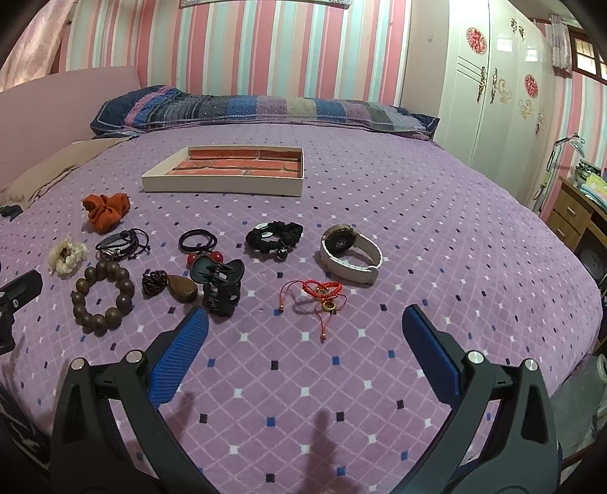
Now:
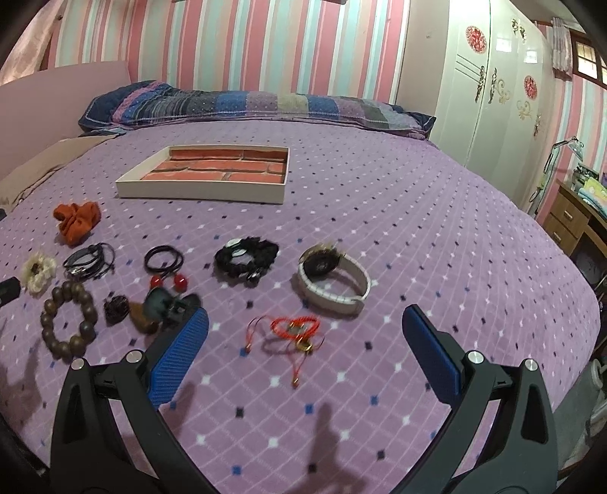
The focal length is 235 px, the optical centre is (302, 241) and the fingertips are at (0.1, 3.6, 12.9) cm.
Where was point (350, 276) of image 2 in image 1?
[365, 253]
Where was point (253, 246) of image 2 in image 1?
[279, 229]
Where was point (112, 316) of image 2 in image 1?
[151, 289]
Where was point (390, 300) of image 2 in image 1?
[399, 273]
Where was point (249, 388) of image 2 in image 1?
[283, 343]
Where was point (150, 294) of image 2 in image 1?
[187, 269]
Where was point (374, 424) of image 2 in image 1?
[393, 375]
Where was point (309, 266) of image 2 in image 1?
[329, 244]
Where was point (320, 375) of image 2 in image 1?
[344, 331]
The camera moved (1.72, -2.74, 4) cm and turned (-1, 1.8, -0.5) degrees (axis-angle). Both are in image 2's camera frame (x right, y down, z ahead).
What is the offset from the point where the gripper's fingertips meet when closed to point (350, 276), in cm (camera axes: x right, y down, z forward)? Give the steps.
In image 1: (365, 253)
Lens distortion: small
Without the rotation = (365, 253) rotated by (1, -1.8, 0.5) degrees = (357, 249)
Shift in y = 249 - 276 = -27 px
Pixels from centre = 249 - 241 = 8 px
Depth = (focal length * move down - pixels from centre * move ahead) / shift = (235 * (-2.74) - 8 * 4) / (-27) = (-643.9 - 32) / (-27) = -675.9 / (-27) = 25.0 cm
Right of the camera = (x - centre x) * depth / focal length = (350 - 302) * 25.0 / 235 = 5.1 cm
Down from the camera = (y - centre y) * depth / focal length = (276 - 241) * 25.0 / 235 = 3.7 cm
From the fingertips = (right, down, depth) - fingertips = (5.1, 3.7, 25.0) - (0.1, 3.6, 12.9) = (5.0, 0.1, 12.1) cm
Between the fingers? no
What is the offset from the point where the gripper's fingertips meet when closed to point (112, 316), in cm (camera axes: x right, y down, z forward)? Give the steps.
In image 1: (151, 289)
Lens distortion: too large to triangulate
Estimated depth: about 16.1 cm
Right of the camera: about -18.2 cm
Down from the camera: about 7.2 cm
From the fingertips = (right, down, depth) - fingertips = (-18.2, 7.2, 16.1) - (0.1, 3.6, 12.9) = (-18.3, 3.6, 3.2) cm
Between the fingers? no
